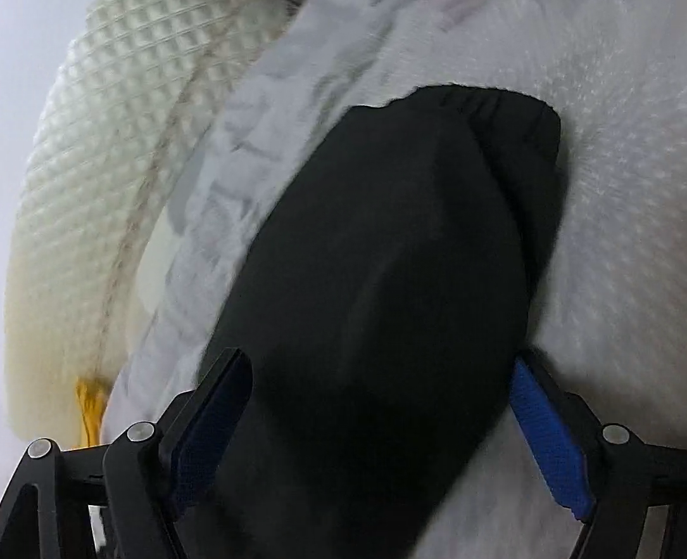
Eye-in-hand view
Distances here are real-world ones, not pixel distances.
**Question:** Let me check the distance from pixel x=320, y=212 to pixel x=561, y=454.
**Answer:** 11.0 cm

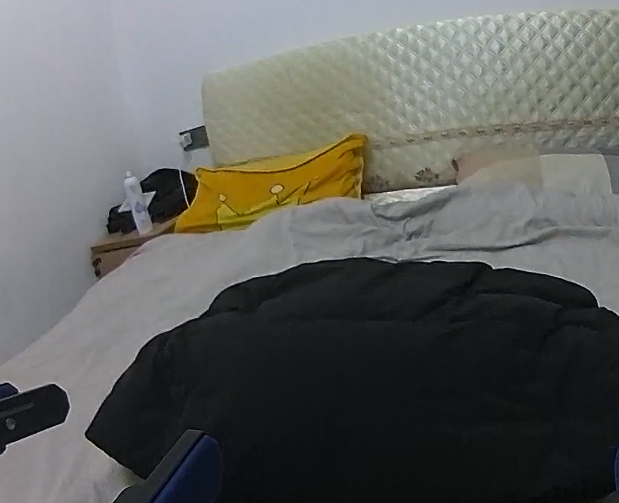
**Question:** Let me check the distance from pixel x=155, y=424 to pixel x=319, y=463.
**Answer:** 18.8 cm

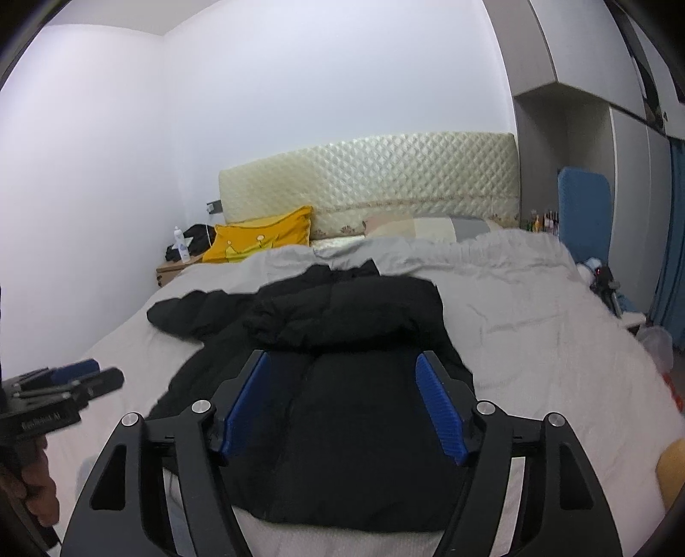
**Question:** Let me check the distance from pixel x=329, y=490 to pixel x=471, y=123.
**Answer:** 154.1 cm

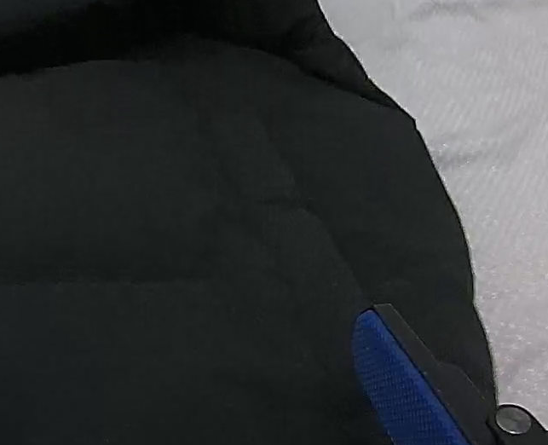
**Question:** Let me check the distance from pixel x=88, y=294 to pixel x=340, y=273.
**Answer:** 8.7 cm

